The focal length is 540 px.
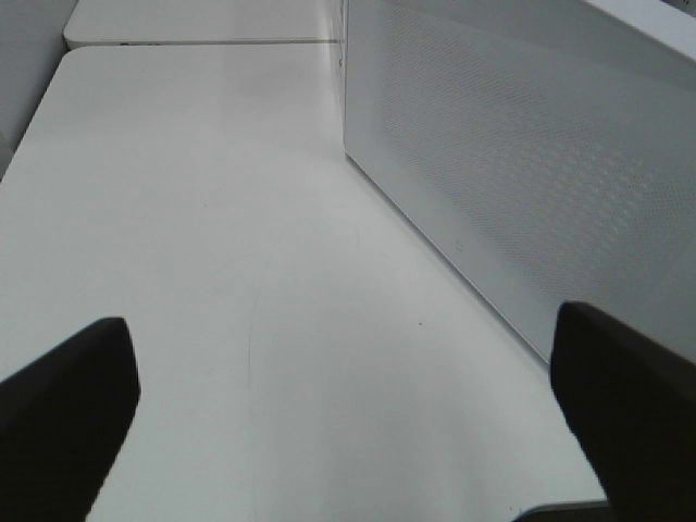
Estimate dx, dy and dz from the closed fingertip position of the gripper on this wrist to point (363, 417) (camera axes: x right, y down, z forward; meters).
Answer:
(0.013, 0.098, 0.267)

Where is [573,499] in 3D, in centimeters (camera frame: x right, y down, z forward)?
(14.9, 17.1, 35.4)

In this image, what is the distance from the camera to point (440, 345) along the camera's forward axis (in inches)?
16.81

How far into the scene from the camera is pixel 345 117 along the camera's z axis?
1.774 feet

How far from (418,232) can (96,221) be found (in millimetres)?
304

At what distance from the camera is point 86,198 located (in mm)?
531

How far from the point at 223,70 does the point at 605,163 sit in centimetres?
52.1

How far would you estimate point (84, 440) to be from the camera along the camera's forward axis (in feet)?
0.32

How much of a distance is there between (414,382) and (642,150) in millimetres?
226

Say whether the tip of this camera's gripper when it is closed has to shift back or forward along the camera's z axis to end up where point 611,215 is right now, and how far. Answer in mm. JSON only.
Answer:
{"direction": "forward", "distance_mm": 180}

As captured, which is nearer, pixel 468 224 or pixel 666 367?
pixel 666 367

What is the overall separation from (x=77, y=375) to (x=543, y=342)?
0.37 meters

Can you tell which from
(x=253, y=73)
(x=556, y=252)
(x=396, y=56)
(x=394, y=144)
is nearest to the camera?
(x=556, y=252)

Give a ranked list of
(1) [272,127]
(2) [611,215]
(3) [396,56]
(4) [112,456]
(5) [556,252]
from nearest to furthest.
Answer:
(4) [112,456]
(2) [611,215]
(5) [556,252]
(3) [396,56]
(1) [272,127]

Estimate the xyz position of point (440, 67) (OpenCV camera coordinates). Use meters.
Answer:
(0.067, -0.120, 0.381)

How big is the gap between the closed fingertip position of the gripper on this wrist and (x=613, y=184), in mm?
232

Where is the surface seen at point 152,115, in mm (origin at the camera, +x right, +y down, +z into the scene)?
(-222, -139, 620)

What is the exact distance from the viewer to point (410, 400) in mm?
396

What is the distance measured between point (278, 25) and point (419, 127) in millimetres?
420

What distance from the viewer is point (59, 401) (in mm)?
90

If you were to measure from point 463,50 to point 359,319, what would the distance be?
22.0 cm

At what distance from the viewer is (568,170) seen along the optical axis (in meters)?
0.32

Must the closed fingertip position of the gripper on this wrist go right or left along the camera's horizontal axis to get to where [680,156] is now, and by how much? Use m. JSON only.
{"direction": "right", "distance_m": 0.156}

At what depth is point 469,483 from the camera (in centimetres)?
35.9

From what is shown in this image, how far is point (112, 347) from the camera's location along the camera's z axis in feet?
0.36

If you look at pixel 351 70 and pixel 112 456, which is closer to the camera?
pixel 112 456

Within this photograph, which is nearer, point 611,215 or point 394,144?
point 611,215
